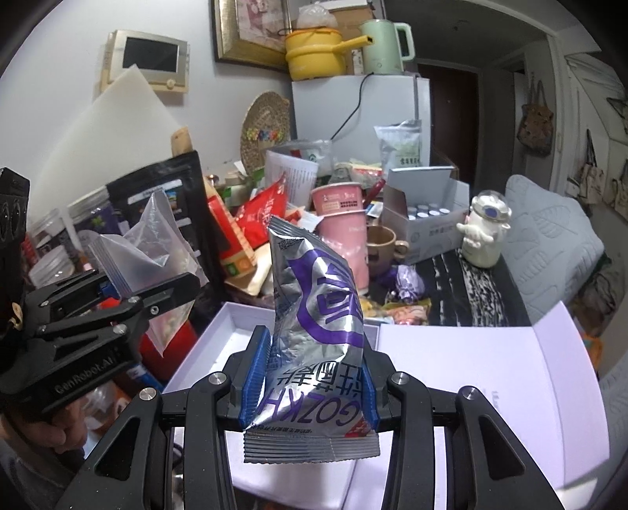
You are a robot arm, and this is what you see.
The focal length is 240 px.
- deeper of the white figurine at x=485, y=232 and the spot at pixel x=406, y=122: the spot at pixel x=406, y=122
- depth to the white box at x=220, y=334: 33.0 cm
- the spot at pixel x=230, y=349 camera distance: 33.5 cm
